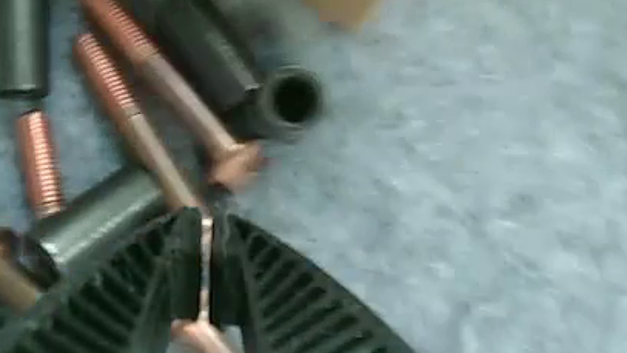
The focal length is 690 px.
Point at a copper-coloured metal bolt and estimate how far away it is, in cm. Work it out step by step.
Location: (238, 161)
Endpoints: (83, 8), (250, 178)
Size in the image = √((250 − 83)² + (178 − 8)²) = 238 px
Physical size ≈ 7.0 cm
Distance = focal length × physical size ÷ size in the image = 690 × 7.0 ÷ 238 = 20.3 cm
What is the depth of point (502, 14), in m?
0.212
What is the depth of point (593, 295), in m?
0.197
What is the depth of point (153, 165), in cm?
18.9
